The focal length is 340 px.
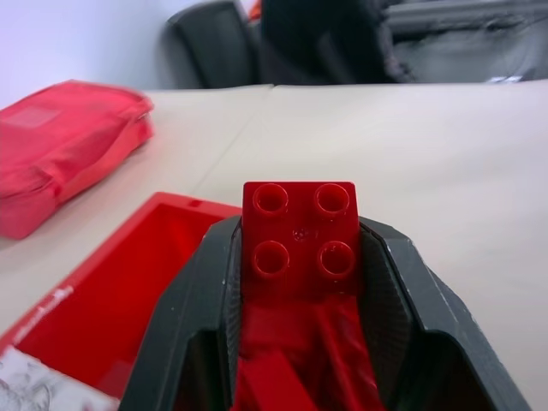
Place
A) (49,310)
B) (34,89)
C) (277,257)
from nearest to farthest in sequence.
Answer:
(277,257) < (49,310) < (34,89)

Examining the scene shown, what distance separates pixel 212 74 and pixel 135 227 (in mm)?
757

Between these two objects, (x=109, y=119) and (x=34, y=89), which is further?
(x=34, y=89)

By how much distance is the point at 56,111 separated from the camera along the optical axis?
1.415 ft

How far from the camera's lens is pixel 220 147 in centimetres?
45.4

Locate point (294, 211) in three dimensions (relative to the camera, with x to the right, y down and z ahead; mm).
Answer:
(5, 1, 90)

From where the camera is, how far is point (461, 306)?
0.203ft

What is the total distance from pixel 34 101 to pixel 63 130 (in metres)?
0.12

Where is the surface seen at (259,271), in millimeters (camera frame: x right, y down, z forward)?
(-4, 16, 85)

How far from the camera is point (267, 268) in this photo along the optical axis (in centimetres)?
8.7

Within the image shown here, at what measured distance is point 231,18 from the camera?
35.17 inches

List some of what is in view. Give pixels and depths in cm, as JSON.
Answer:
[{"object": "red block", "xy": [300, 240], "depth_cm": 8.8}]

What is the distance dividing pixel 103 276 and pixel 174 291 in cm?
14.6

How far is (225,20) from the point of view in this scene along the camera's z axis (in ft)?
2.88

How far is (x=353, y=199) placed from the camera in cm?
9.0

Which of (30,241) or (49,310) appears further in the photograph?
(30,241)

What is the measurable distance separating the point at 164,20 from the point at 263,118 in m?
0.46

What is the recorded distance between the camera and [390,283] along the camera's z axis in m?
0.07
